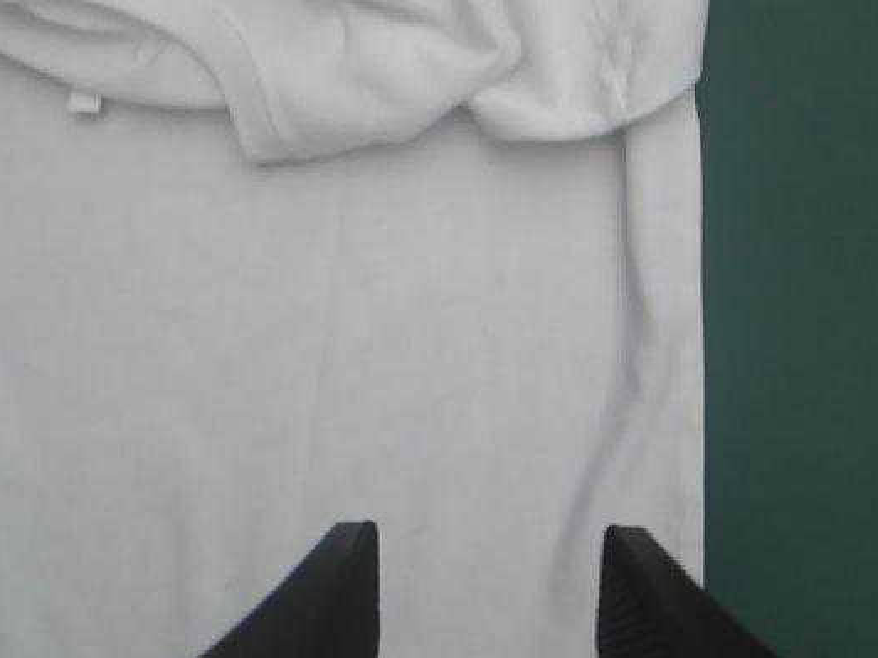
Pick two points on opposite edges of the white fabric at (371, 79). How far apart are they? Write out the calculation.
Physical size ≈ 27.3 cm
Edge pixels: (61, 79), (695, 79)
Size in the image = 695 − 61 = 634 px
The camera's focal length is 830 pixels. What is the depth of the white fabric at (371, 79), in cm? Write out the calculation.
Distance = focal length × physical size / size in the image = 830 × 27.3 / 634 = 35.7 cm
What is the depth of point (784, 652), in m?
0.31
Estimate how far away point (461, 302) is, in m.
0.34
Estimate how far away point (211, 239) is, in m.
0.36
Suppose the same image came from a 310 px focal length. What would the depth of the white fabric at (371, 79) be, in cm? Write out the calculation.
Distance = focal length × physical size / size in the image = 310 × 27.3 / 634 = 13.3 cm
